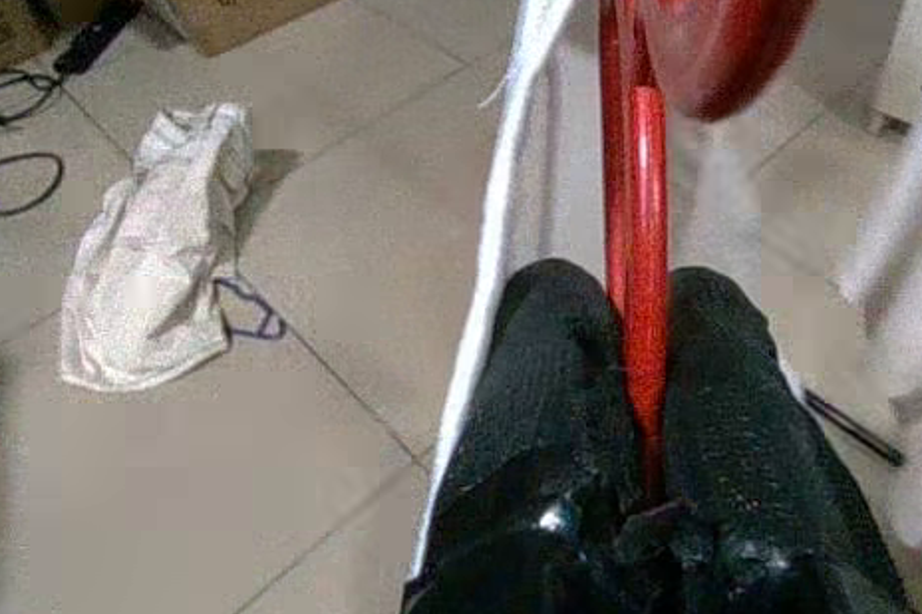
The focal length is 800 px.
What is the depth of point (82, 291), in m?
1.04
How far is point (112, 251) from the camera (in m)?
1.06
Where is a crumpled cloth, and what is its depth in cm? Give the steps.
Pixel: (155, 247)
Edge pixels: (83, 235), (231, 257)
Size in the image = √((231 − 83)² + (257 − 235)²) = 150 px
Actual size ≈ 20.9 cm
Distance = focal length × actual size / size in the image = 800 × 20.9 / 150 = 111.5 cm
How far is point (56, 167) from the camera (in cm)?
128.3
